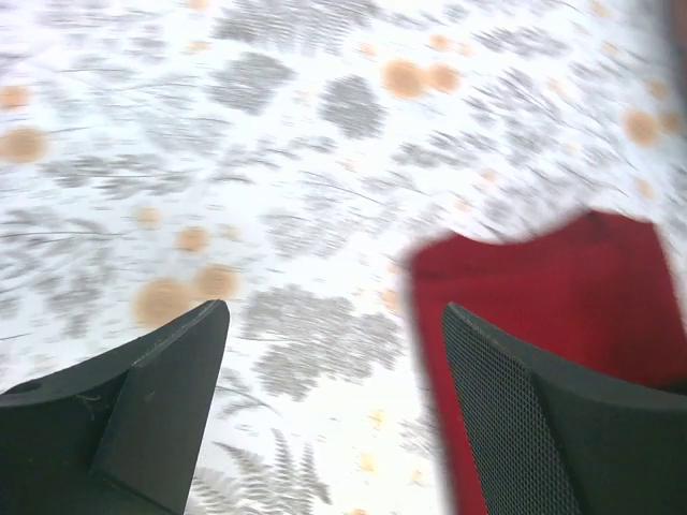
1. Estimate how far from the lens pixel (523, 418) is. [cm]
8.4
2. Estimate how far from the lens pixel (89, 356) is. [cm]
30.0
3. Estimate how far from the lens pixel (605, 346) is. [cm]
38.4
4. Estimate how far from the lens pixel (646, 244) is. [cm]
41.1
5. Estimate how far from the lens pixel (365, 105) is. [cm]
37.5
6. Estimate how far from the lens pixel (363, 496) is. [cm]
32.3
